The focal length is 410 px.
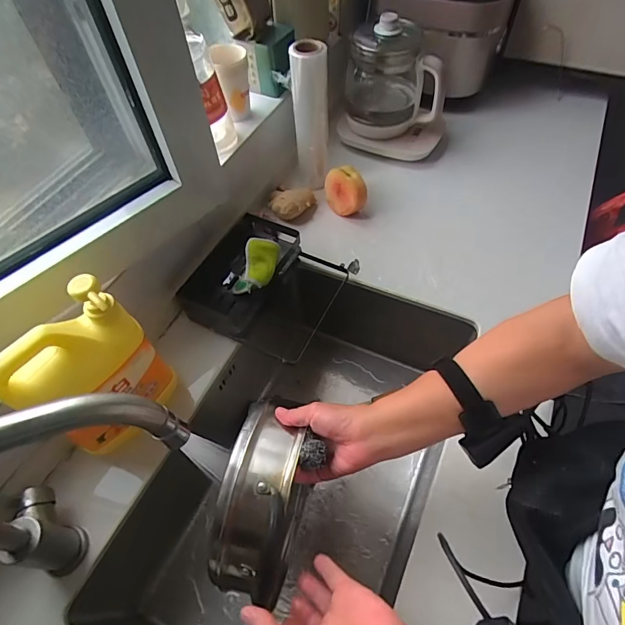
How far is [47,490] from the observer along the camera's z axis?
0.496 m

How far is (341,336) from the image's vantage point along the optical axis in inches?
37.73

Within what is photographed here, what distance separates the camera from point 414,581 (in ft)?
1.494

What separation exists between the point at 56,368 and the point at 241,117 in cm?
54.2

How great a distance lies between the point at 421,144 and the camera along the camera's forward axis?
2.900 ft

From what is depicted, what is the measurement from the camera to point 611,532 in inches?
12.38

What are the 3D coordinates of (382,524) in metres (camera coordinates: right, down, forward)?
(0.120, 0.362, 0.687)

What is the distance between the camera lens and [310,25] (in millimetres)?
968

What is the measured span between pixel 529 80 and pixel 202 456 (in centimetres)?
114.2

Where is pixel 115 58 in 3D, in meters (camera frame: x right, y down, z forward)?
(-0.214, -0.276, 0.457)

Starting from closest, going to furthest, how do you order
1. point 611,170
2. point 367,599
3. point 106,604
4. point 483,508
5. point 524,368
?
point 367,599 → point 524,368 → point 483,508 → point 106,604 → point 611,170

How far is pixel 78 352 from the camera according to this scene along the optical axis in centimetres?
43.7

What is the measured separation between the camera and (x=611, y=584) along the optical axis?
289mm

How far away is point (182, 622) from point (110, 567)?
0.145 m

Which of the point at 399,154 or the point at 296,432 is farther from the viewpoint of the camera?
the point at 399,154

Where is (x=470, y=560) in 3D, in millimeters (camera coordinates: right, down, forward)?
(184, 288, 464)

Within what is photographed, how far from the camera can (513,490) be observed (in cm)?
42.1

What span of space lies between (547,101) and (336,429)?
40.77 inches

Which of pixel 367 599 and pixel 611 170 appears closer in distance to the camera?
pixel 367 599

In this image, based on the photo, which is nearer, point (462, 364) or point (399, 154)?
point (462, 364)

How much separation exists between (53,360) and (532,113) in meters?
1.127

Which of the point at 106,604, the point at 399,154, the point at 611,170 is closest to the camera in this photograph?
the point at 106,604

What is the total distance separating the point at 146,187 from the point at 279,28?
1.470ft
